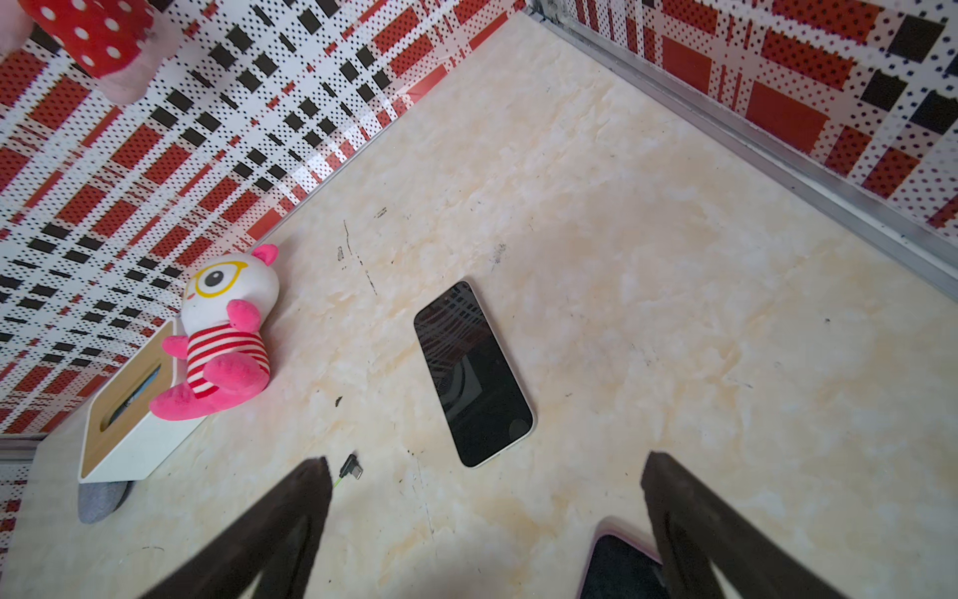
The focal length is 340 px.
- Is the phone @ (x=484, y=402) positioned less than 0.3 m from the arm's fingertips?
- yep
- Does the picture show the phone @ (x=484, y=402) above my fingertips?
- Yep.
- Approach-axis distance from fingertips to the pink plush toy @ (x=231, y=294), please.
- 294 mm or so.
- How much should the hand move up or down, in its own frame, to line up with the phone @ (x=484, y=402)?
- The up/down move of the end effector in its own frame that lines it up with the phone @ (x=484, y=402) is 115 mm down.
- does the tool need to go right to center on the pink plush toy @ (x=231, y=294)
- nope
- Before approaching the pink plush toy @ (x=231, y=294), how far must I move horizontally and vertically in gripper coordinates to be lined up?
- It's 305 mm left and 91 mm down in the gripper's frame.
